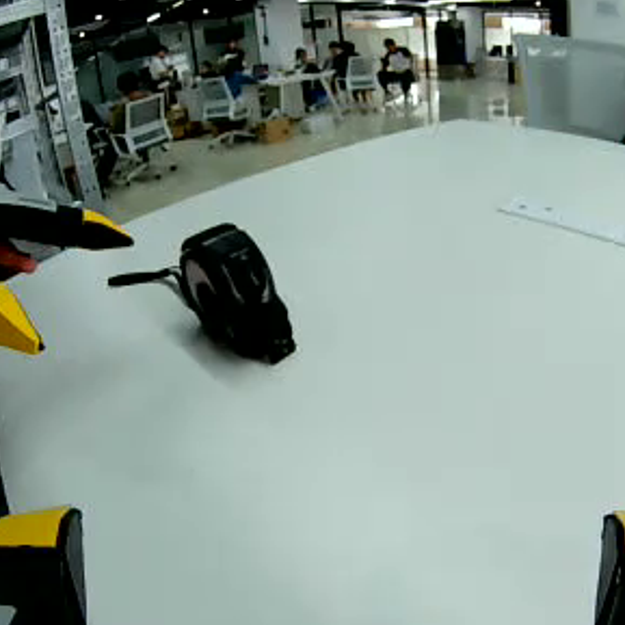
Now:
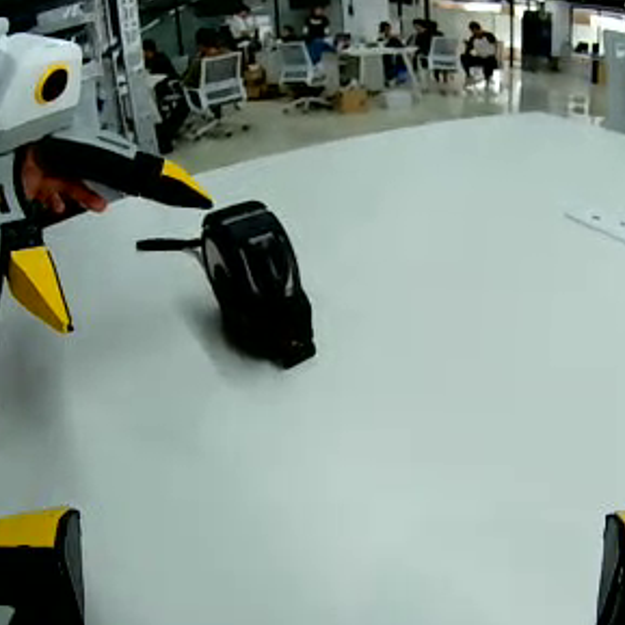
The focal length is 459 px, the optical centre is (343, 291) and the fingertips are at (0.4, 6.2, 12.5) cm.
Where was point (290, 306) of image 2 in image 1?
[269, 310]
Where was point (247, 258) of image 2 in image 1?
[229, 271]
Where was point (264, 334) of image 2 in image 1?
[249, 337]
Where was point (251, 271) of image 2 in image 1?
[234, 282]
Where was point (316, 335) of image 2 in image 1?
[294, 332]
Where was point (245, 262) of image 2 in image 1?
[228, 276]
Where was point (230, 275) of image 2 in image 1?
[214, 290]
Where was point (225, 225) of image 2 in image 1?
[206, 246]
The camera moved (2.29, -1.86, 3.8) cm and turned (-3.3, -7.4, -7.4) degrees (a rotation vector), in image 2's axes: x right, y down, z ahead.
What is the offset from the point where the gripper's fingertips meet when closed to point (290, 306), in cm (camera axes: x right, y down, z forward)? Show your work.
Same point in image 1: (269, 310)
Lens distortion: small
Without the rotation = (269, 310) rotated by (3.3, 7.4, 7.4) degrees = (329, 278)
Parallax in x = 329 - 290 = 39 px
Pixels from centre = 329 - 343 = -14 px
Depth = (focal length * move right - pixels from centre * move ahead) / parallax = (459 * 2.29 - (-14) * 3.8) / 39 = (1051.11 - (-53.2)) / 39 = 1104.31 / 39 = 28.3 cm
Right of the camera = (x - centre x) * depth / focal length = (290 - 343) * 28.3 / 459 = -3.3 cm
Down from the camera = (y - centre y) * depth / focal length = (306 - 291) * 28.3 / 459 = 0.9 cm
Offset = (right, down, depth) - fingertips = (-3.3, 0.9, 28.3) - (0.4, 6.2, 12.5) = (-3.7, -5.3, 15.8) cm
Between the fingers? no
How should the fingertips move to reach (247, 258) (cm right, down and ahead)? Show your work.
Same point in image 1: (229, 271)
Lens distortion: small
Without the rotation = (229, 271) rotated by (3.3, 7.4, 7.4) degrees = (295, 235)
Parallax in x = 295 - 247 = 48 px
Pixels from centre = 295 - 343 = -48 px
Depth = (focal length * move right - pixels from centre * move ahead) / parallax = (459 * 2.29 - (-48) * 3.8) / 48 = (1051.11 - (-182.4)) / 48 = 1233.51 / 48 = 25.7 cm
Right of the camera = (x - centre x) * depth / focal length = (247 - 343) * 25.7 / 459 = -5.4 cm
Down from the camera = (y - centre y) * depth / focal length = (258 - 291) * 25.7 / 459 = -1.8 cm
Offset = (right, down, depth) - fingertips = (-5.4, -1.8, 25.7) - (0.4, 6.2, 12.5) = (-5.8, -8.0, 13.2) cm
Between the fingers? no
